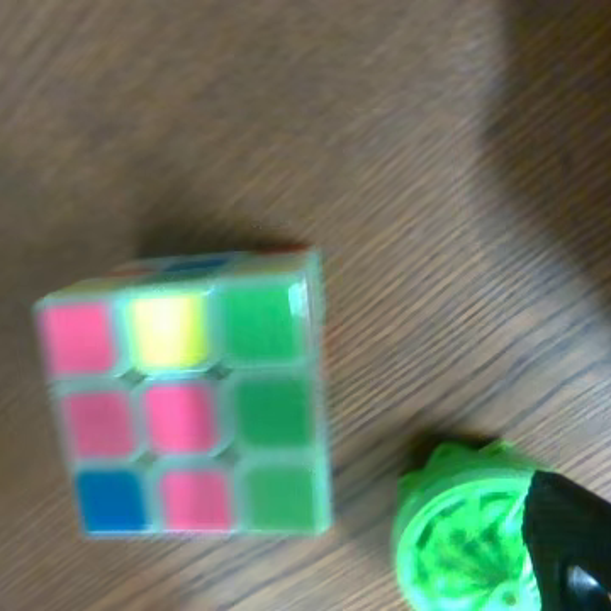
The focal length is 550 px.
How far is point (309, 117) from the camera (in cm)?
15.2
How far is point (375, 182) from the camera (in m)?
0.152
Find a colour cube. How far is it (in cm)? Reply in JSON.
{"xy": [184, 336], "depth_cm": 11.2}
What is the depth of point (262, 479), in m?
0.116
